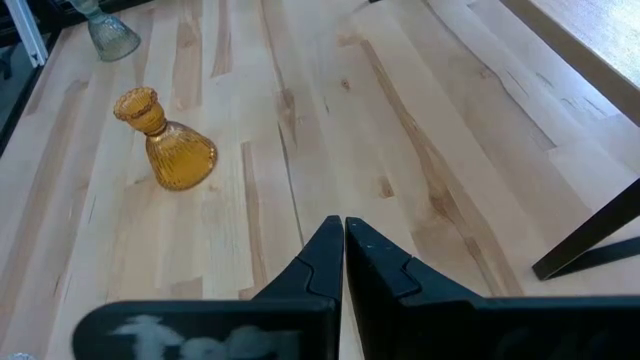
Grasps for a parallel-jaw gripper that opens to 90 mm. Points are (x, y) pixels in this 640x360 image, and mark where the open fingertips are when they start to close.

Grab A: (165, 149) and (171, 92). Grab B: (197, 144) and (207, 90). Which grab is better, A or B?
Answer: A

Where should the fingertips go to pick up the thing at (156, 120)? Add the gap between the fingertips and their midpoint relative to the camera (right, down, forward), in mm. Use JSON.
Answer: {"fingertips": [[129, 149], [185, 109]], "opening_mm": 60, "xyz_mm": [-145, -46, 294]}

